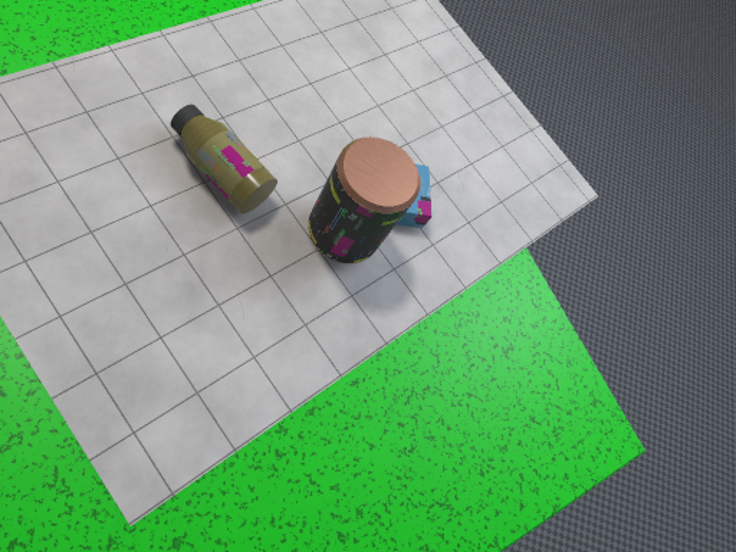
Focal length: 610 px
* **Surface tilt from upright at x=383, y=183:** 90 deg
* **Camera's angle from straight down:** 30 deg
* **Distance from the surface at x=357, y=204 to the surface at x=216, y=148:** 14.6 cm
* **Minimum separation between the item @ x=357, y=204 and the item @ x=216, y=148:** 4.0 cm
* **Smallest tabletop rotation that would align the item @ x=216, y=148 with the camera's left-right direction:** 43 deg
